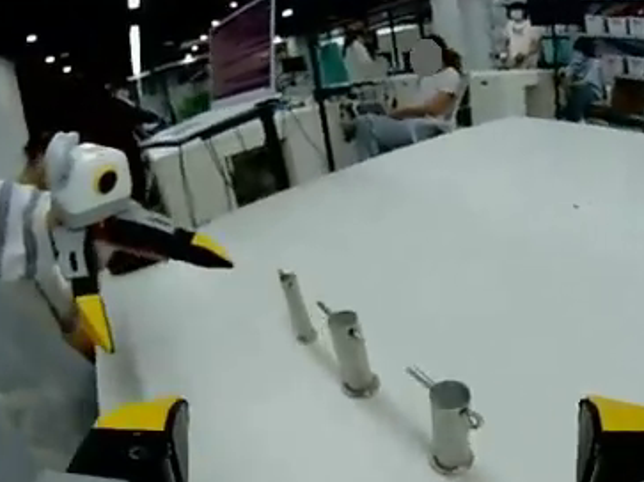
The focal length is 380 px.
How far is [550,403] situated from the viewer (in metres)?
0.19

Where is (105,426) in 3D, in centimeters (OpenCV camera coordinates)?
(-6.3, 5.1, 8.4)

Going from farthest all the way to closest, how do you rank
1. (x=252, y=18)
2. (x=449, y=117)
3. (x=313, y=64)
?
(x=449, y=117)
(x=313, y=64)
(x=252, y=18)

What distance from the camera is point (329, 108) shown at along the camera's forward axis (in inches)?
85.66

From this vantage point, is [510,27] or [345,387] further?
[510,27]

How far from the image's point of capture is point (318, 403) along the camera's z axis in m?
0.25

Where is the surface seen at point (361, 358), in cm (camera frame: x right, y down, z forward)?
(2.4, 7.6, 23.3)

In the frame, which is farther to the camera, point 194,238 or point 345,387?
point 194,238

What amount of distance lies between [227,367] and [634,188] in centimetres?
59.6

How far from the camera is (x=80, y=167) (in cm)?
26.6

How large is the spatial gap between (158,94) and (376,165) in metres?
5.22

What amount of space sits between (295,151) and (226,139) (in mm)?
418

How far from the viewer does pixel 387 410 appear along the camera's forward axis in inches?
9.04

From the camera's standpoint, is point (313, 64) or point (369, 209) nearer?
point (369, 209)

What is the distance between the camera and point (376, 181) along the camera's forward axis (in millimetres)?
659

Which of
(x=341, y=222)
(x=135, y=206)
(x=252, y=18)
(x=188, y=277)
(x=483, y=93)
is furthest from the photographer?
(x=483, y=93)

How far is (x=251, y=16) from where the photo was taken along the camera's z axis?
2.478ft

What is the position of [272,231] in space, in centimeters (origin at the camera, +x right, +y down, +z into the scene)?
(-7.4, -1.4, 55.5)

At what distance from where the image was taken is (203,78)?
5030 mm

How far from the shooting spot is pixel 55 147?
0.26m

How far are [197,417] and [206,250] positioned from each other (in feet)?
0.52

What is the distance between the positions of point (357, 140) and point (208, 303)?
2.06 metres

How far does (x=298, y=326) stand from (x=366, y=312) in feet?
0.21
